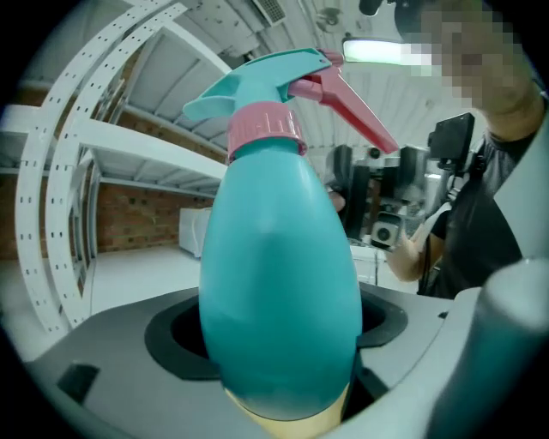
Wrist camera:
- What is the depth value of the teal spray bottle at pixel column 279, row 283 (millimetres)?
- 48 millimeters
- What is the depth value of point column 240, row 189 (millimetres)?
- 64 millimeters
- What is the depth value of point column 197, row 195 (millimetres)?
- 995 millimeters
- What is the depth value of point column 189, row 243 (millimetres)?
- 648 millimeters
